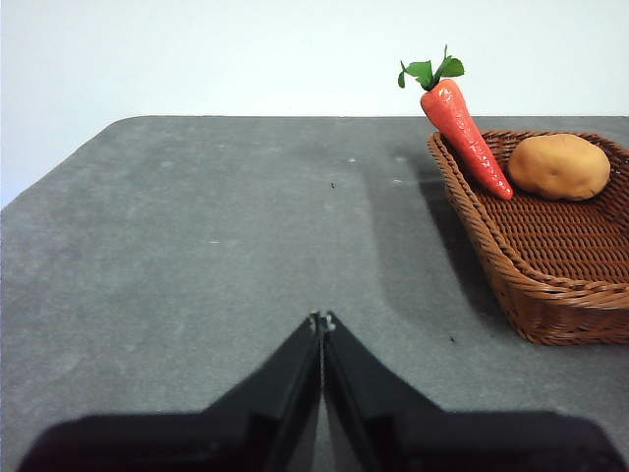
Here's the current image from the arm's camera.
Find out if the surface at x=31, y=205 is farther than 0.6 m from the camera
No.
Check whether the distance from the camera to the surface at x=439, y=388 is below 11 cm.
No.
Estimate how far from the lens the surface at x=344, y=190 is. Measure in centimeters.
~49.9 cm.
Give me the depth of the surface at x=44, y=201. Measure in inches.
~18.2 in.
